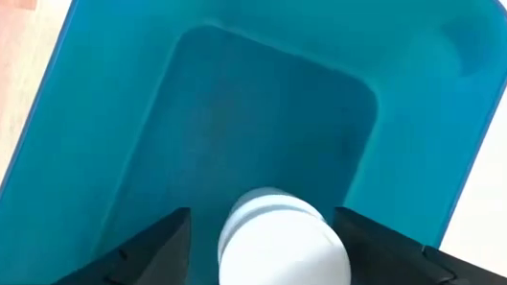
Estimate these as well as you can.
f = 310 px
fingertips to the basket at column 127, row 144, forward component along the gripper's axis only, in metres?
about 0.056 metres
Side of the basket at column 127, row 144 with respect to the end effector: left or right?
left
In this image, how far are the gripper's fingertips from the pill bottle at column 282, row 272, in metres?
about 0.026 metres
